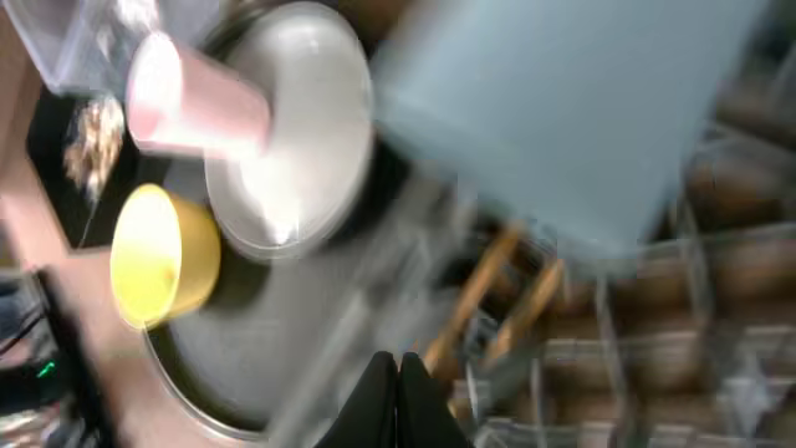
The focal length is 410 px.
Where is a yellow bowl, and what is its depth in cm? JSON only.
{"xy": [167, 244], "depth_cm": 40.5}
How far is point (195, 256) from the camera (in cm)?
33.7
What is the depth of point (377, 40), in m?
0.29
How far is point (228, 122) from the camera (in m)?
0.30
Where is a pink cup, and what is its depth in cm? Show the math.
Pixel: (197, 112)
Edge pixels: (193, 156), (203, 57)
Size in the image = sqrt((203 - 193)^2 + (156 - 57)^2) = 100 px
True size ≈ 7.3 cm
Distance from the camera = focal length * true size / size in the image = 410 * 7.3 / 100 = 29.9 cm
